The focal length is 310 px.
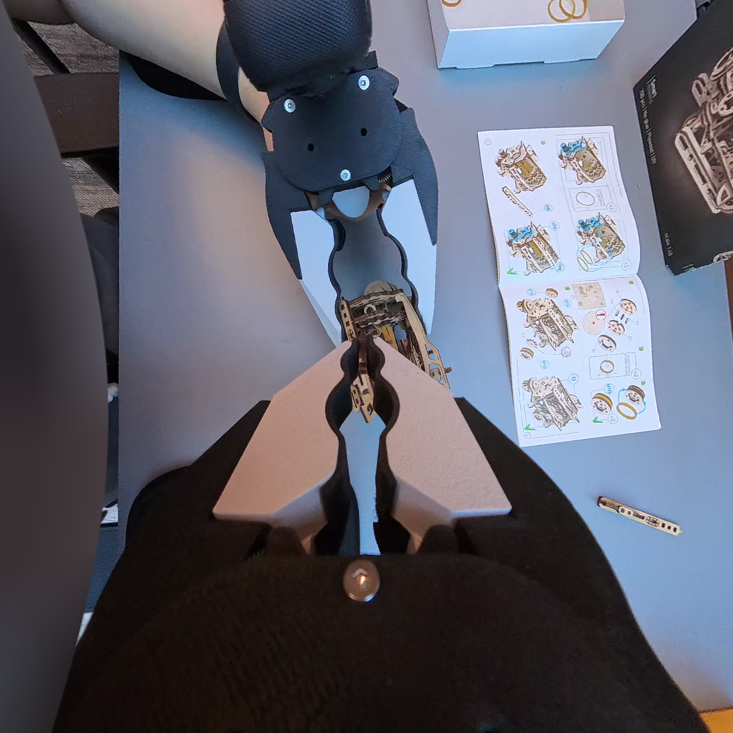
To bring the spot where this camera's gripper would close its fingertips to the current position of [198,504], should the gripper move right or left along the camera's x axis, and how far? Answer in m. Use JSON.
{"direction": "left", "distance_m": 0.034}

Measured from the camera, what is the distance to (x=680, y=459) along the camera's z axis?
296 mm

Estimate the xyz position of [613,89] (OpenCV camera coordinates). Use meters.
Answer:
(0.252, -0.283, 0.314)

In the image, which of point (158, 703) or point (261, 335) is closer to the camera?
point (158, 703)

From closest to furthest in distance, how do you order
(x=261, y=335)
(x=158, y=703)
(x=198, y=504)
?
1. (x=158, y=703)
2. (x=198, y=504)
3. (x=261, y=335)

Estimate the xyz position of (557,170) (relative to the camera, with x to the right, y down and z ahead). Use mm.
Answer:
(189, -194, 304)

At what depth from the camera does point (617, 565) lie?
0.936 ft

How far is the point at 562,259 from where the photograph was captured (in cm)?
29.3

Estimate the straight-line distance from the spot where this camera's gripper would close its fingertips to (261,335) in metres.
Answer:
0.15

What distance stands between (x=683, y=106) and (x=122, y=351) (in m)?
0.54

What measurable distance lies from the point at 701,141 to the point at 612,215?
75mm

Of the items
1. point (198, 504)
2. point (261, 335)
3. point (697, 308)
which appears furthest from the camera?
point (697, 308)

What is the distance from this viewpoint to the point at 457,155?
0.978 feet

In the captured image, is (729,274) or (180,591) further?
(729,274)

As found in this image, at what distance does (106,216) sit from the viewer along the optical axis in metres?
0.39

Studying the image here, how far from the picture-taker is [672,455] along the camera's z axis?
0.29m

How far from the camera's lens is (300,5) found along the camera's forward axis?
3.48 inches

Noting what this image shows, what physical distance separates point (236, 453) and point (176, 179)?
0.31m

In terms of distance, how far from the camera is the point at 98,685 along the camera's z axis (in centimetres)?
4.0

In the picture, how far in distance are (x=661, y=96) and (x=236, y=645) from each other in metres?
0.48

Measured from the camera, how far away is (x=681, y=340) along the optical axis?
303mm

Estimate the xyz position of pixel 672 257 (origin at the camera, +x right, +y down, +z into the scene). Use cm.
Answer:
(29.8, -10.7, 30.0)

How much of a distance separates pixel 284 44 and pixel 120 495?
1.048 ft

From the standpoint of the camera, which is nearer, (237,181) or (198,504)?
(198,504)

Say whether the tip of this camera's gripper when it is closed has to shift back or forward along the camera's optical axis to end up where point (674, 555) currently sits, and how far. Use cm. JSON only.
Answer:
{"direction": "forward", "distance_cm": 13.6}

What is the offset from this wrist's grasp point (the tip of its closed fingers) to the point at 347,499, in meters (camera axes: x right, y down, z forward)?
(-0.014, 0.123, 0.101)

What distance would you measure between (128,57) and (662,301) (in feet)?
1.80
